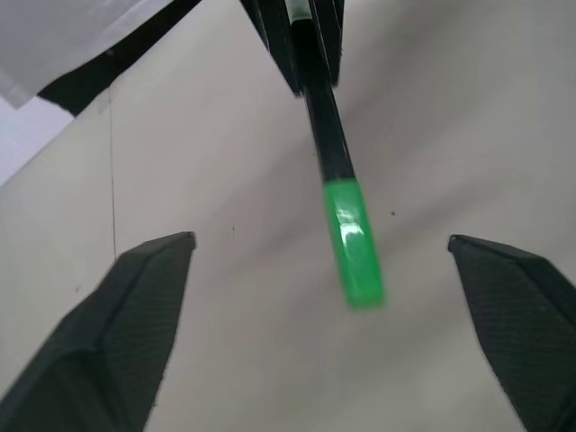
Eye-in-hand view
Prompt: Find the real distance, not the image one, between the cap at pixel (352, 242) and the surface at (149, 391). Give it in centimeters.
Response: 5.7

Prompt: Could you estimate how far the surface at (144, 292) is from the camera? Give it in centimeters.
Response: 6.9

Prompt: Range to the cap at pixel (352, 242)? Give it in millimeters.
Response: 92

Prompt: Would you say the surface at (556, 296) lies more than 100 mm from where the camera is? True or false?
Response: False

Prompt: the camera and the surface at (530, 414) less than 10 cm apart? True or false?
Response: True

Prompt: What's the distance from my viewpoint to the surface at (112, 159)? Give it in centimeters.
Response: 43.8

